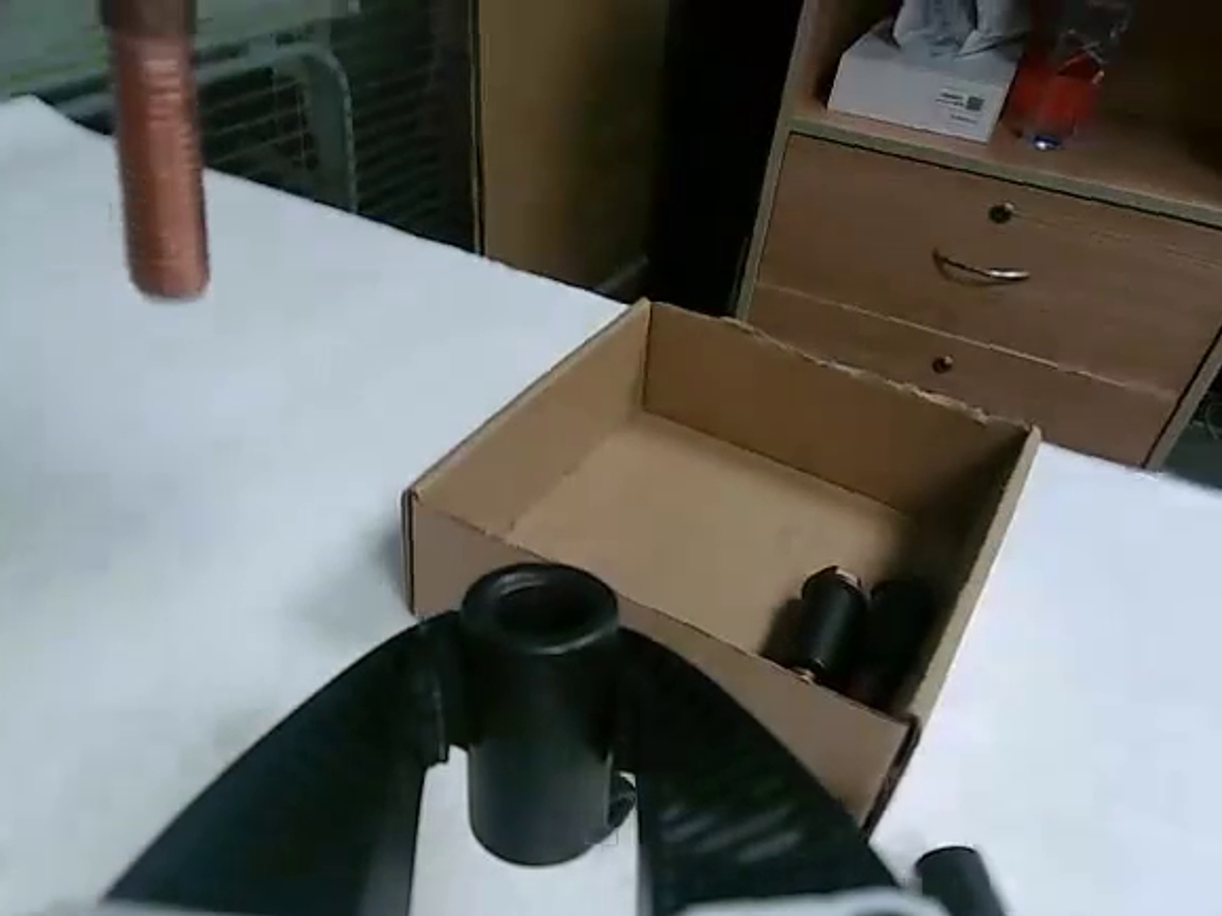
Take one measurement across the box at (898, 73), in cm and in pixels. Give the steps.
Physical size: about 18.0 cm
Endpoints: (841, 61), (1004, 96)
Apparent size = sqrt((1004 - 841)^2 + (96 - 61)^2) = 167 px
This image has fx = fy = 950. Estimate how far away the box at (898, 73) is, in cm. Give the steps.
Distance from the camera = focal length * physical size / apparent size = 950 * 18.0 / 167 = 102.4 cm
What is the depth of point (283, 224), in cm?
53.6
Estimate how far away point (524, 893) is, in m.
0.24
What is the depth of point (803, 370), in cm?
36.1
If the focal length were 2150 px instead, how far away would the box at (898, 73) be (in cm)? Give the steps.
Distance from the camera = focal length * physical size / apparent size = 2150 * 18.0 / 167 = 231.7 cm
